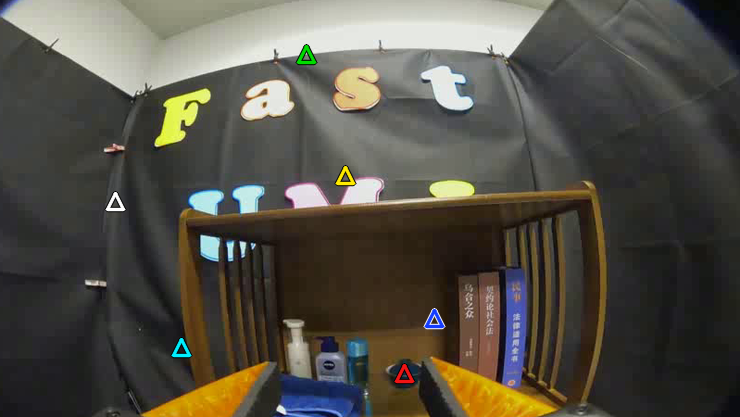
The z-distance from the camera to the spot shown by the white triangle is 988 millimetres.
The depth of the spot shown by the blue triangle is 630 millimetres.
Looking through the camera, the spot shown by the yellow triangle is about 1102 millimetres away.
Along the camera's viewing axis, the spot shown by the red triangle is 490 millimetres out.
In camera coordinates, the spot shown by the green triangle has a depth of 1393 millimetres.
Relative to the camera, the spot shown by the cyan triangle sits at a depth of 928 millimetres.
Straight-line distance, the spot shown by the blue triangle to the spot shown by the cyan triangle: 1024 millimetres.
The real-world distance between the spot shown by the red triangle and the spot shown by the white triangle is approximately 1351 millimetres.
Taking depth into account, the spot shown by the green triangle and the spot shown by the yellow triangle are 893 millimetres apart.
